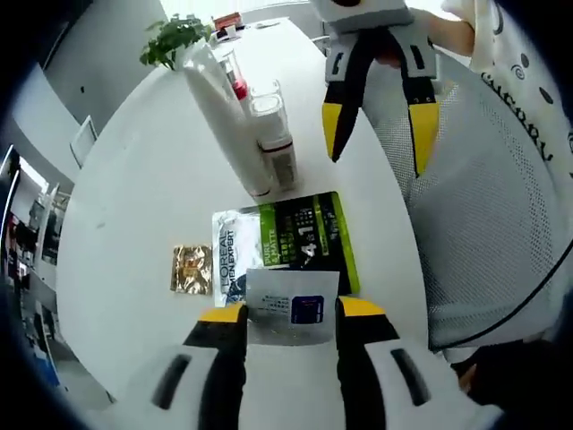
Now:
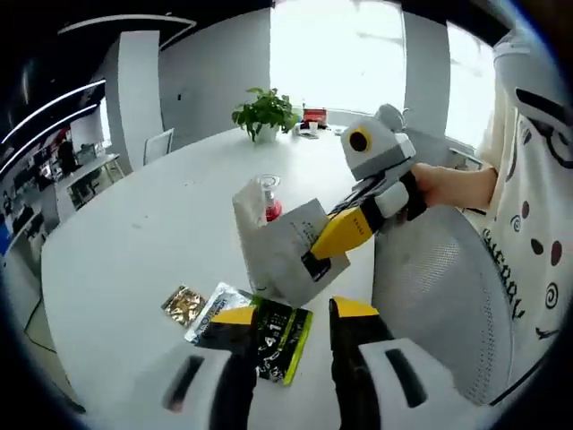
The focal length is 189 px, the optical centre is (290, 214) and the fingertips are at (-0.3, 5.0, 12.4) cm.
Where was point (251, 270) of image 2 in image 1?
[244, 174]
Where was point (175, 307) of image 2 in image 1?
[184, 279]
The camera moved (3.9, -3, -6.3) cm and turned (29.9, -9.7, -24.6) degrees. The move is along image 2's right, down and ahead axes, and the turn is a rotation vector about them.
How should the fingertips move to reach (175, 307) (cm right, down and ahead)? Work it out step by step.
Match in image 1: (184, 279)
Lens distortion: too large to triangulate
Depth by eye ≈ 23.8 cm
Right of the camera ≈ -18.8 cm
Down from the camera ≈ 15.2 cm
Offset = (right, down, depth) - fingertips = (-18.8, 15.2, 23.8) - (-0.3, 5.0, 12.4) = (-18.5, 10.2, 11.4) cm
If I closed now, would that point be between the fingertips? no
